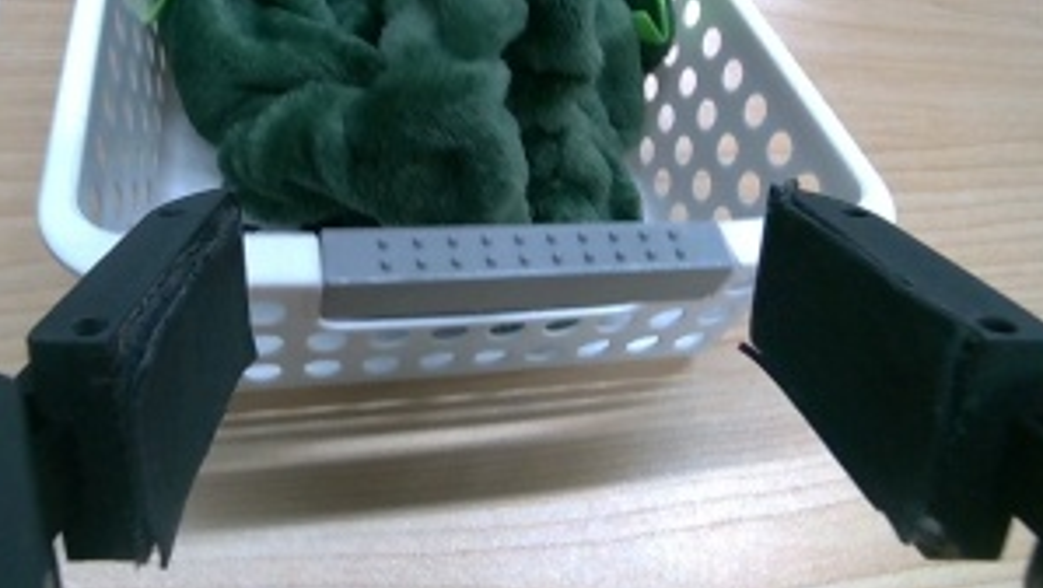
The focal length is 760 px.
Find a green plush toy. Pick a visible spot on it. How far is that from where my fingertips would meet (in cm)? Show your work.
Where the fingertips would meet: at (488, 243), depth ≈ 11.4 cm
Green plush toy: at (414, 54), depth ≈ 15.5 cm
Forward = object depth − fingertip depth = 15.5 − 11.4 = 4.1 cm
Right of the fingertips ≈ -1.2 cm
Down from the fingertips ≈ -3.6 cm
Distance = √(forward² + right² + down²) = √(4.1² + (-1.2)² + (-3.6)²) = 5.6 cm
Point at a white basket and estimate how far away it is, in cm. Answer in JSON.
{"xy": [747, 131], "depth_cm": 20.6}
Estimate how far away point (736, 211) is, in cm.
20.9
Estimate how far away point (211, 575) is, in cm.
16.6
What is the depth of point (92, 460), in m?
0.066
